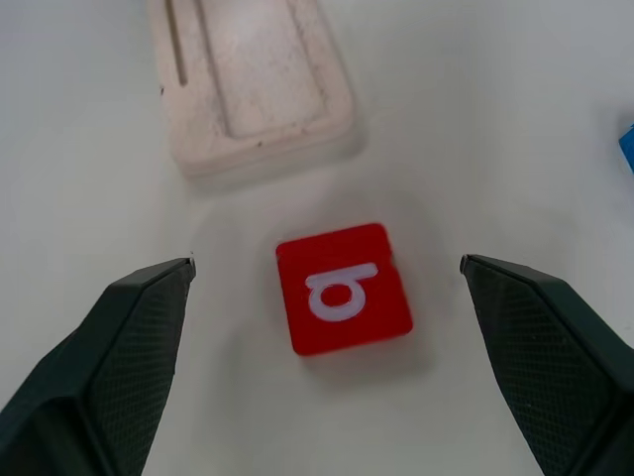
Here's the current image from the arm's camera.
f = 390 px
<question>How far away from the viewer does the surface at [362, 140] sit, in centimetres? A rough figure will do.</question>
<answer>13</answer>
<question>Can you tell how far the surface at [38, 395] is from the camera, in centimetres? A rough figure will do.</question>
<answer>6</answer>
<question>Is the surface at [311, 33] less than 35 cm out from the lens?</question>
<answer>Yes.</answer>
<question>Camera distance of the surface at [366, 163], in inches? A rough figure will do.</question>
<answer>5</answer>
